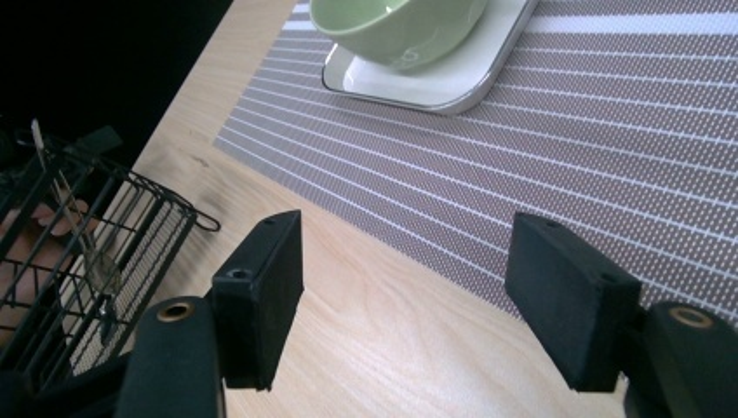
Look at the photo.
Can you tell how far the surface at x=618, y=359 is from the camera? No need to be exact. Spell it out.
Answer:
Seven centimetres.
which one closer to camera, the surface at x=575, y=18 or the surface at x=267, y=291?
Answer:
The surface at x=267, y=291.
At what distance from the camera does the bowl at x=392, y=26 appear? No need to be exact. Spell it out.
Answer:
Twenty centimetres.
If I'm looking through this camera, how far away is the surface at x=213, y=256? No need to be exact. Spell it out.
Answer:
Thirty-three centimetres.
